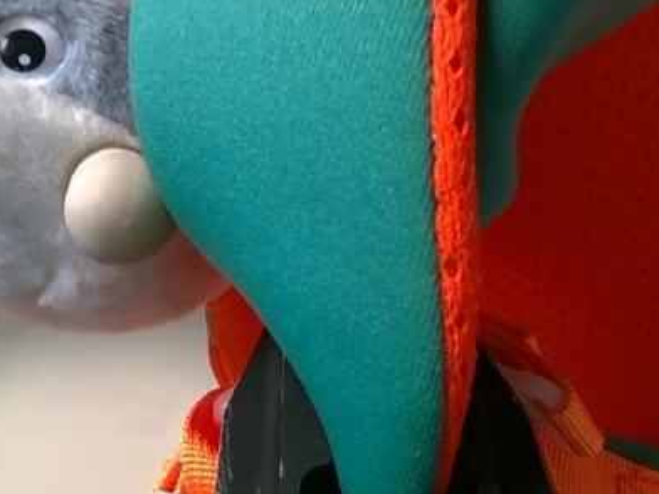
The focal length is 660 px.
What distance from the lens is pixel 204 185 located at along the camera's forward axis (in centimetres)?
7.6

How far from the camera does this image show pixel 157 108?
7.5 cm

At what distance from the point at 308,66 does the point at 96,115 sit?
0.04 m

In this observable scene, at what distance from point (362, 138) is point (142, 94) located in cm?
2.8

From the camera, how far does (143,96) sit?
7.6 cm

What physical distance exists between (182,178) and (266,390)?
0.101 ft

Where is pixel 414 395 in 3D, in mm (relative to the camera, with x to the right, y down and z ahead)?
(9, 16, 71)

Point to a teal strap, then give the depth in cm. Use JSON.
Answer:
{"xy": [298, 157], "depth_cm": 6.9}

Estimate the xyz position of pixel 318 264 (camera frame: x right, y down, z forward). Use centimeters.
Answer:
(-0.1, 0.2, 7.2)

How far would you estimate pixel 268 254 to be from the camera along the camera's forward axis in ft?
0.25

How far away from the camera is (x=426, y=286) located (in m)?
0.07

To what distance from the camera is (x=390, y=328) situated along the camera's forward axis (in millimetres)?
71

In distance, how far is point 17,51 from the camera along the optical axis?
0.09m

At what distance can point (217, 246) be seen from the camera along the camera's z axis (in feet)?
0.26
